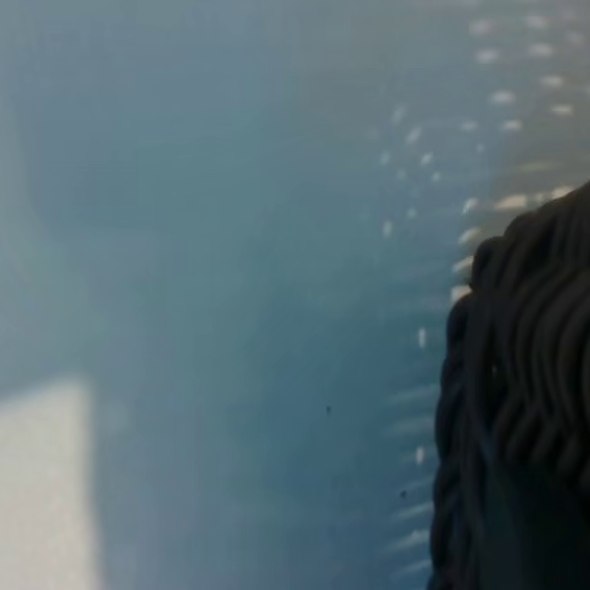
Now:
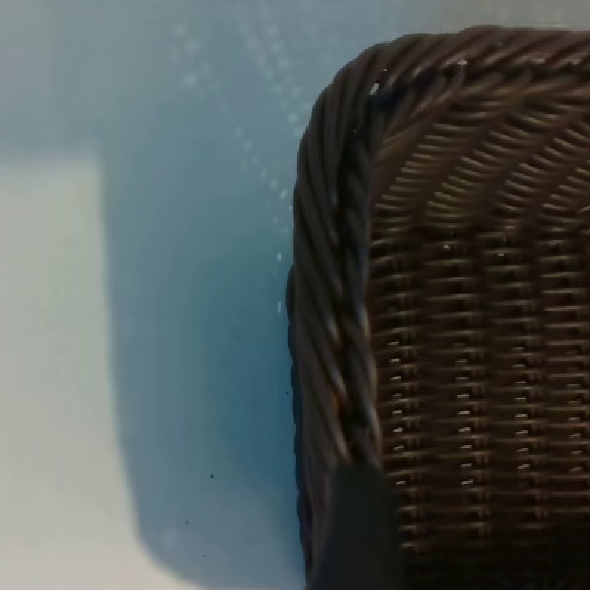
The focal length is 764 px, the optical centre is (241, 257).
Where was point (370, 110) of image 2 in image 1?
moved
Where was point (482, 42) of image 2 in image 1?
moved
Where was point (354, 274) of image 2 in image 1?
moved
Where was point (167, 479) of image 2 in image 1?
out of view
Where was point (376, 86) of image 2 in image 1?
moved
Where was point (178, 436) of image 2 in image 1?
out of view
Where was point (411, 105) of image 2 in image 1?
moved
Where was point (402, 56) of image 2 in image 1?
moved
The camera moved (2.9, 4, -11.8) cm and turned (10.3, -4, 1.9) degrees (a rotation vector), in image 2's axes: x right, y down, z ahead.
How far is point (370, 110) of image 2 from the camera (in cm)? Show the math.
Match in image 1: it moved, so can't triangulate
Estimated depth: about 12.6 cm
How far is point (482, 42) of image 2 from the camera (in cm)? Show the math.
Match in image 1: it moved, so can't triangulate
Estimated depth: about 12.8 cm
